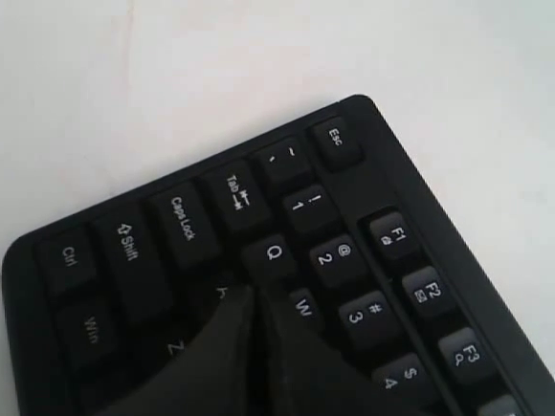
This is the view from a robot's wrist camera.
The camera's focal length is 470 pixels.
How much should the end effector move right or left, up or down, and forward or back to get to the keyboard at <182, 220>? No need to be exact.
=> 2 centimeters to the left, 2 centimeters up, 4 centimeters forward
